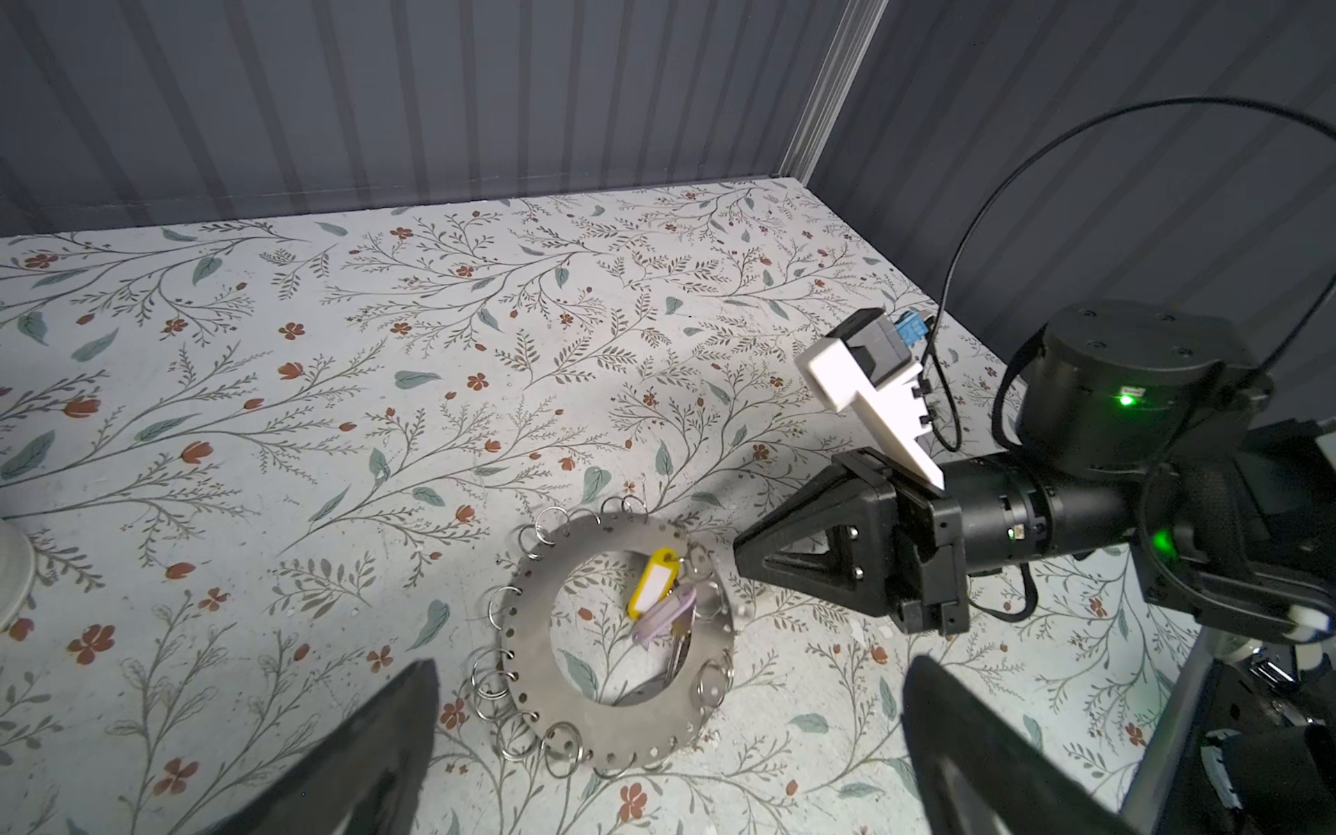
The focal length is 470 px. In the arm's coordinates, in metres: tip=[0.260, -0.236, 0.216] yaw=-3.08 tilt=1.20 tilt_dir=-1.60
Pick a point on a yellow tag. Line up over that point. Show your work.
Yellow tag: at (653, 583)
Spot straight below the gripper: (573, 794)
Gap right in the image ≈ 0.036 m
Gap up in the image ≈ 0.100 m
Image right, in the arm's axes = (cos(yaw), sin(yaw)) = (cos(-3.08), sin(-3.08)) = (-0.998, -0.062)
Image up, in the arm's axes = (-sin(yaw), cos(yaw)) = (0.062, -0.998)
Move = gap right × image right + gap up × image up = 0.036 × (-0.998, -0.062) + 0.100 × (0.062, -0.998) = (-0.030, -0.102) m
Target = tip + move = (0.260, -0.236) + (-0.030, -0.102) = (0.230, -0.338) m
Distance to move = √((-0.030)² + (-0.102)²) = 0.106 m
Lined up before moving (within 0.02 m)? 0.106 ≥ 0.02, so no
